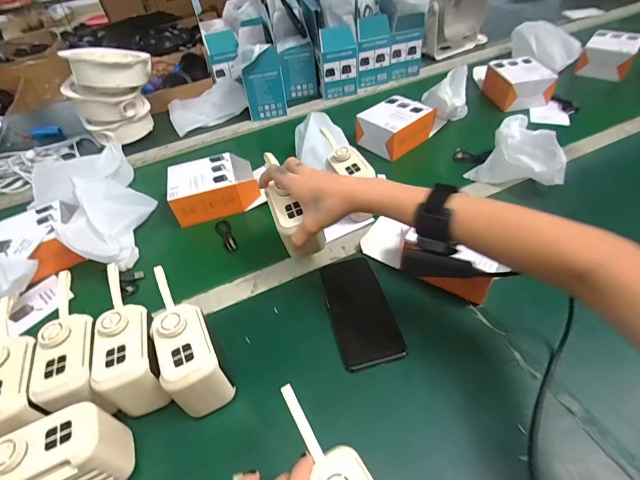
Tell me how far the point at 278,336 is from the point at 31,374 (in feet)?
0.82

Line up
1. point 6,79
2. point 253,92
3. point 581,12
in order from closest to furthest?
point 253,92, point 581,12, point 6,79

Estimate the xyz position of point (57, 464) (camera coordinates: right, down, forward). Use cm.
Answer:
(-21.6, 18.5, 29.6)

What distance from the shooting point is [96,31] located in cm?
218.6

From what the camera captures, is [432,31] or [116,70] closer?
[116,70]

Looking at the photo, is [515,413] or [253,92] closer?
[515,413]

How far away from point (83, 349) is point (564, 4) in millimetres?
1902

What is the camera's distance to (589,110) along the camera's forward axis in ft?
3.17

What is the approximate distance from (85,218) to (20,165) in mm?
386

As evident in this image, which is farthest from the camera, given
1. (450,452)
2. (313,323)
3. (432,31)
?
(432,31)

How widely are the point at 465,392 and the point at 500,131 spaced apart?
43.1cm

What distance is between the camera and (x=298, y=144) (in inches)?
26.96

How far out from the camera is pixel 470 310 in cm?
44.7

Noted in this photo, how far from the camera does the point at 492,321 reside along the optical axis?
44.5cm

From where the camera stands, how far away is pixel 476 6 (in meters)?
0.96

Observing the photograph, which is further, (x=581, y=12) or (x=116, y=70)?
(x=581, y=12)

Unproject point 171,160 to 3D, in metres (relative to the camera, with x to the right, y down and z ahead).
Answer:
(-0.323, -0.174, 0.783)

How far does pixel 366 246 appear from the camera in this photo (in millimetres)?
524

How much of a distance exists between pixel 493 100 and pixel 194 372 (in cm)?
82.8

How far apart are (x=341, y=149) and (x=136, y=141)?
51.0cm

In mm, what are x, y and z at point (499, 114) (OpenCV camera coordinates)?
(391, -273, 783)

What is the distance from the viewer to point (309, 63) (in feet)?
2.79

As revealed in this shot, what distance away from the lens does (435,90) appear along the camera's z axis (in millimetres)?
716
